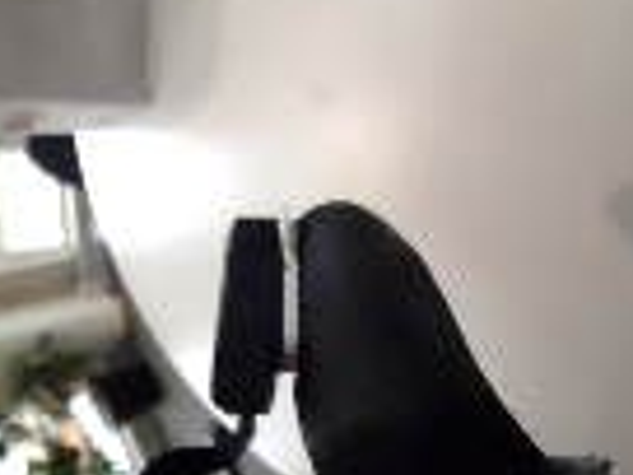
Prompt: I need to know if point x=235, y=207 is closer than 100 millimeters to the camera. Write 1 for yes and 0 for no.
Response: 0

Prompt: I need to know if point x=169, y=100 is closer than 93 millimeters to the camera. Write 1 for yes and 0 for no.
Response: 0

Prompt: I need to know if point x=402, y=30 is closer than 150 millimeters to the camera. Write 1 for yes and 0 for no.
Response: 1

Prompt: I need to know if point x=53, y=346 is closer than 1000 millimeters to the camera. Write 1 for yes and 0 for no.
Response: 0

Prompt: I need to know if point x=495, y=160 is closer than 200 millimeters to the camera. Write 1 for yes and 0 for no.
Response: 1

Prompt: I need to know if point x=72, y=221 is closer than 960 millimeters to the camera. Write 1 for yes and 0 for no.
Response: 0

